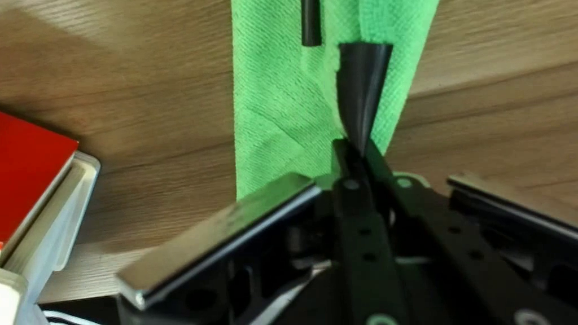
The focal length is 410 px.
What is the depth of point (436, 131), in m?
0.28
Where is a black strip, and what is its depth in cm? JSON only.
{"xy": [363, 77], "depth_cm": 14.8}
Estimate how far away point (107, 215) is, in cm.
35.7
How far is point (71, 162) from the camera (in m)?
0.30
